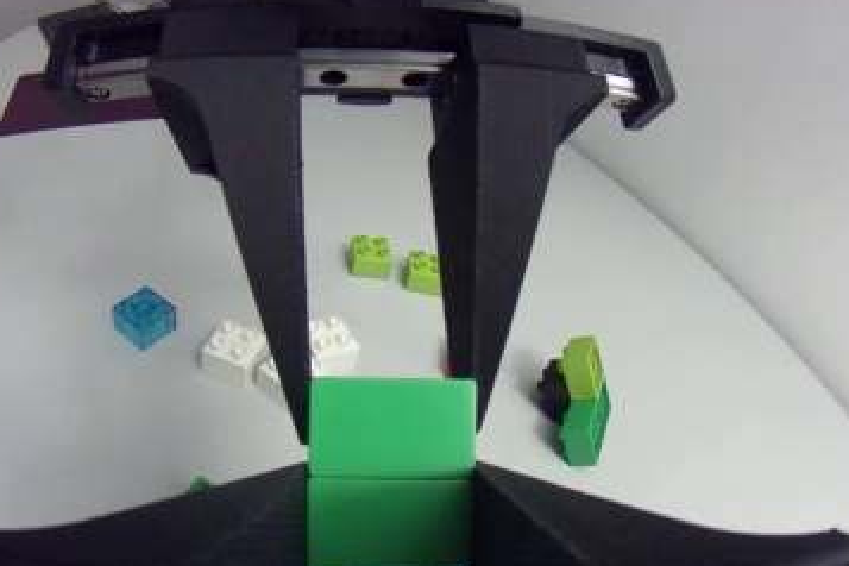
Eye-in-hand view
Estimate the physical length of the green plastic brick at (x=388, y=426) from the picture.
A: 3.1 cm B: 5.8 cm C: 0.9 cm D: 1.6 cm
A: 3.1 cm

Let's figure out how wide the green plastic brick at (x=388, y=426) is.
1.8 cm

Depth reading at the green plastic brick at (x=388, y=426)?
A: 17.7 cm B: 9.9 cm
B: 9.9 cm

